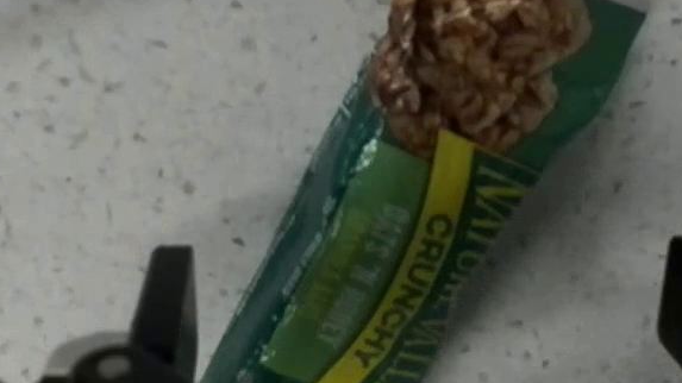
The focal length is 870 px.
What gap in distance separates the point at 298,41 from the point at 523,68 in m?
0.045

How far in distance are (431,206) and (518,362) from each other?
0.208 ft

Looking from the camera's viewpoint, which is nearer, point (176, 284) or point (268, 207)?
point (176, 284)

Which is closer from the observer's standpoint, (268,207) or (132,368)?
(132,368)

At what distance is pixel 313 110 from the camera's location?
184 millimetres

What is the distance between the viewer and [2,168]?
0.178 metres

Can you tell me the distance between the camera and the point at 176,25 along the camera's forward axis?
0.570ft

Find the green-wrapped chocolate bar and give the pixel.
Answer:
[412, 233]

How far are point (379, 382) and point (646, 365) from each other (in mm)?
75

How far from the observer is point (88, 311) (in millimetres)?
192

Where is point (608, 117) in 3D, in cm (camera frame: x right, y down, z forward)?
(5.8, -1.6, 19.4)

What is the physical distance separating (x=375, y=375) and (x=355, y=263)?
27mm

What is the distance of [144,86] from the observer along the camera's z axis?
0.581ft

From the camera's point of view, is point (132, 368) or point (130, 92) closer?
point (132, 368)

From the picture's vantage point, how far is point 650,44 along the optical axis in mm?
190

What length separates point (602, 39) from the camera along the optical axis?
0.175 m

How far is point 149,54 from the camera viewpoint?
175mm

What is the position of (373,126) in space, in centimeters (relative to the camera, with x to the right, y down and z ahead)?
(0.6, -1.2, 16.4)
